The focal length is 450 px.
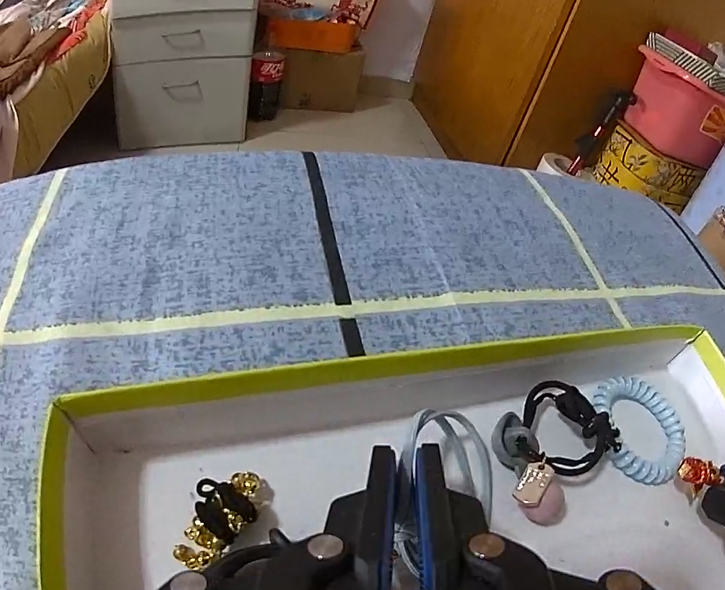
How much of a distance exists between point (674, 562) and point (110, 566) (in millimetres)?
207

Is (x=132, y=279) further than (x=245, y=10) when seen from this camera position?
No

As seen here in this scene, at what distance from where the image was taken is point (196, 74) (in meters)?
1.03

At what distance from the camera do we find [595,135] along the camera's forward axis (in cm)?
92.7

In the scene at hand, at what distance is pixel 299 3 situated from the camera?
1184 mm

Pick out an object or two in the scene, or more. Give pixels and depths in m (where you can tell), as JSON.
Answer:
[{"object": "desk", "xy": [179, 251], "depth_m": 0.191}, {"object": "thin pale blue-grey band", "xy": [446, 429]}, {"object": "grey drawer cabinet", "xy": [183, 42], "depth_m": 0.943}, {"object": "pink stone pendant", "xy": [544, 501], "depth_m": 0.125}]

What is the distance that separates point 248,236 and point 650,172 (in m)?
0.98

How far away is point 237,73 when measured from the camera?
106.8cm

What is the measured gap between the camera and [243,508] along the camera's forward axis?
0.11 meters

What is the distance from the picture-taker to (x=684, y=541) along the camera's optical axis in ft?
0.42

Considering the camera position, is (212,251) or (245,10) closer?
(212,251)

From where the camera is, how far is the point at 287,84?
1335 mm

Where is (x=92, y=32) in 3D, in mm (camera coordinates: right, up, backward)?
(-675, 663, -805)

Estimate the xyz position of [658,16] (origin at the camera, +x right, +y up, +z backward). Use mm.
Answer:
(646, 668, -700)

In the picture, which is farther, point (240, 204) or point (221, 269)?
point (240, 204)

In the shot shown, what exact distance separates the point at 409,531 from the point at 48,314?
16.5 centimetres

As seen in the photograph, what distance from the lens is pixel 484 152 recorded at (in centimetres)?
111.2

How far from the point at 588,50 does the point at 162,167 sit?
94.7cm
